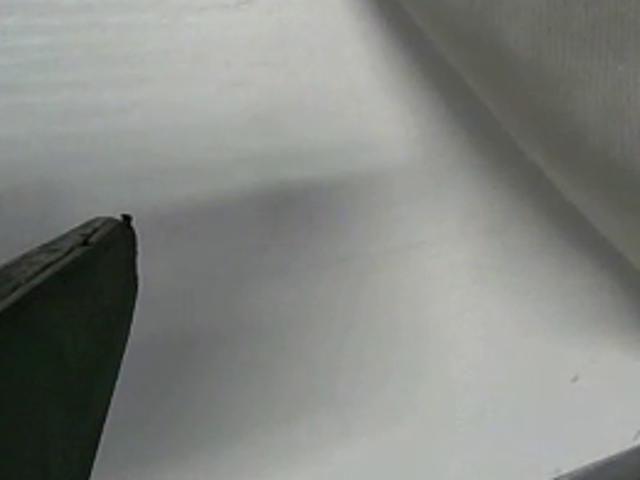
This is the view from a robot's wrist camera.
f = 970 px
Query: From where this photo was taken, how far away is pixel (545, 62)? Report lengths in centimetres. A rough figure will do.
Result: 17
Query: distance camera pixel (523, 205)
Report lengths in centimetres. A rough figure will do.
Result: 25
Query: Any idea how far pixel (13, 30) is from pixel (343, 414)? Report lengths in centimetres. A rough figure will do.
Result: 13
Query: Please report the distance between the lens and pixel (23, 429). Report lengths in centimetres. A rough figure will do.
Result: 12
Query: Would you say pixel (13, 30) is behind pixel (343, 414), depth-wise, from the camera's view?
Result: no
